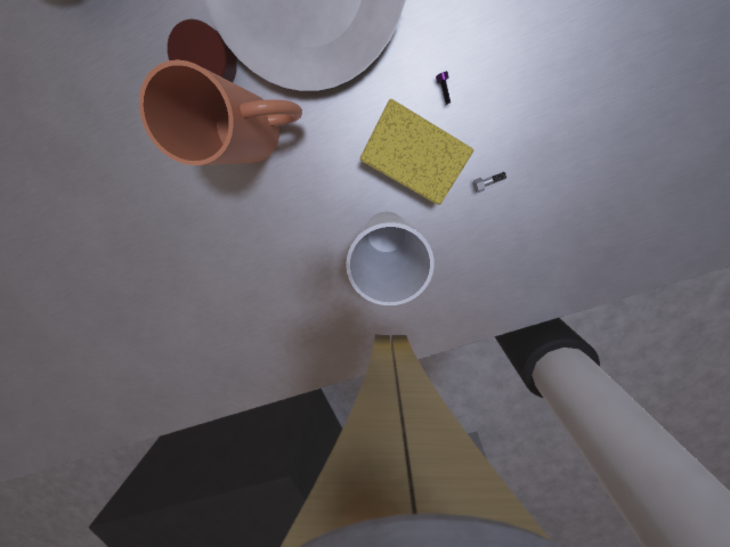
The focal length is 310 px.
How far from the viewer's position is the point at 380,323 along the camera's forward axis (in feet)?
1.28

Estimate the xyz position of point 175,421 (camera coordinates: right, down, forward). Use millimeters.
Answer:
(-279, 217, 461)

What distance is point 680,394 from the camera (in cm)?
141.9

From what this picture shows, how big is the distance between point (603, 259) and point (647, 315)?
1311 mm

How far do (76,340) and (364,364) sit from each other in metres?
0.38

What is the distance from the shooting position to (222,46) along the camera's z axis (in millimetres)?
274

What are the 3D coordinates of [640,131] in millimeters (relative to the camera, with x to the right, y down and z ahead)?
(268, -138, 305)

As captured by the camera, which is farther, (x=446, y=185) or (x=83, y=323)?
(x=83, y=323)

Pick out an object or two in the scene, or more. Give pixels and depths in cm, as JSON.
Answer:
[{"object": "mug", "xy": [202, 117], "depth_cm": 28.8}, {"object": "cup", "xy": [389, 261], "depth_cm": 32.8}, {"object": "bolt", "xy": [487, 181], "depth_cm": 31.7}, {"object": "sponge", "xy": [415, 152], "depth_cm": 29.2}, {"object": "cylinder", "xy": [201, 48], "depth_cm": 27.5}]

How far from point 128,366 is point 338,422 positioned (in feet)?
4.19

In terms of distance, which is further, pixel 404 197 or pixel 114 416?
pixel 114 416

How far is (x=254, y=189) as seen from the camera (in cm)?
33.9

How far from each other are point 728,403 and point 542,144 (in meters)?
1.98

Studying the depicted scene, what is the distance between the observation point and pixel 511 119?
306 millimetres

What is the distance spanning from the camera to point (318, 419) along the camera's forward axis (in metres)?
1.35

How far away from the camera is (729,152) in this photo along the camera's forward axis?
0.31 meters

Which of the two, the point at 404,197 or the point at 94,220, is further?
the point at 94,220

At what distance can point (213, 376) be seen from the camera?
429 mm
